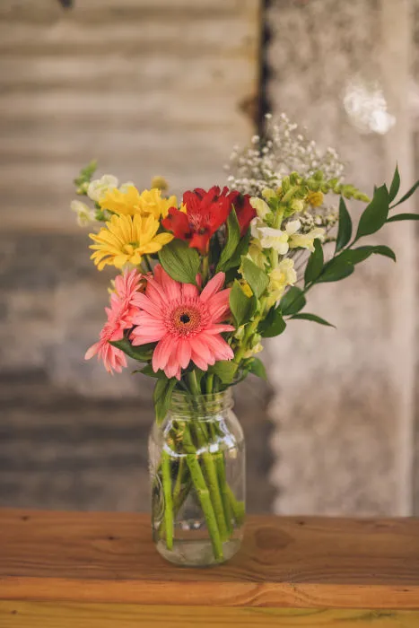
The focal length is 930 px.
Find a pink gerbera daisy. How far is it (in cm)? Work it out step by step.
Pixel: (182, 322)
Edges: (146, 288), (231, 359)
Size in pixels = sqrt((231 - 146)^2 + (359 - 288)^2) = 111 px
Physical size: about 10.4 cm
Distance from the camera = focal length * physical size / size in pixels = 930 * 10.4 / 111 = 87.1 cm
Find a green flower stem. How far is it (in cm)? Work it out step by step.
Pixel: (203, 493)
Edges: (185, 425), (221, 558)
Size in pixels = sqrt((221 - 185)^2 + (558 - 425)^2) = 138 px
Physical size: about 13.9 cm
Distance from the camera = focal length * physical size / size in pixels = 930 * 13.9 / 138 = 93.7 cm
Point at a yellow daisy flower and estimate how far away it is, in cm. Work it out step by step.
Pixel: (126, 240)
Edges: (91, 255), (170, 233)
Size in pixels = sqrt((170 - 91)^2 + (255 - 233)^2) = 82 px
Physical size: about 7.7 cm
Distance from the camera = focal length * physical size / size in pixels = 930 * 7.7 / 82 = 87.3 cm
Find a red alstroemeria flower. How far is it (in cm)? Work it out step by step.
Pixel: (207, 215)
Edges: (167, 229), (248, 200)
Size in pixels = sqrt((248 - 167)^2 + (229 - 200)^2) = 86 px
Physical size: about 8.0 cm
Distance from the camera = focal length * physical size / size in pixels = 930 * 8.0 / 86 = 86.5 cm
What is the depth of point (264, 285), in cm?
86.7
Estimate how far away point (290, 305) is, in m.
0.97
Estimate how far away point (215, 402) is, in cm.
94.2
